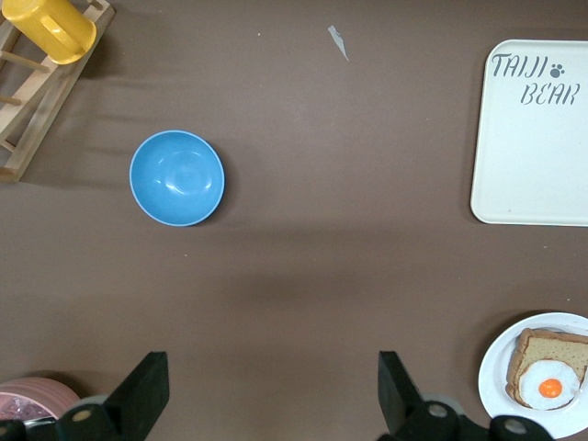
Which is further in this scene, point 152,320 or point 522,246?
point 152,320

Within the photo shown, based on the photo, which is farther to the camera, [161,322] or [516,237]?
[161,322]

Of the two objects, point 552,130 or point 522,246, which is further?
point 522,246

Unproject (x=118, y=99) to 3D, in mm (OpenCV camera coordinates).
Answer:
(-266, -186, 526)

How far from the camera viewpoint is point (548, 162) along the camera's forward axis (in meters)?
0.524

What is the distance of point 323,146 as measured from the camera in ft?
1.743

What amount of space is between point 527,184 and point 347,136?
0.921 feet

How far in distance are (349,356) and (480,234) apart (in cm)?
28.7

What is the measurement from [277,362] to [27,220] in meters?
0.464

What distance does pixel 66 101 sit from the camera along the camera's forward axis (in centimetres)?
52.8

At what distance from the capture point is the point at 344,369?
0.596 meters

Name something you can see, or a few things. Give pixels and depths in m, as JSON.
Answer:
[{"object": "plate", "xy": [496, 368], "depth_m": 0.574}]

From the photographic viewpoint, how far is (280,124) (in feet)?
1.729

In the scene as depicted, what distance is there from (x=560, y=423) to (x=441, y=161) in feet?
1.590

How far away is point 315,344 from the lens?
0.589 metres

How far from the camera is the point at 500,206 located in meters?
0.537

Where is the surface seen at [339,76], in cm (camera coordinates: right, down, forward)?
(6.1, -21.4, 51.3)

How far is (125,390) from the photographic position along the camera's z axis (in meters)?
0.118
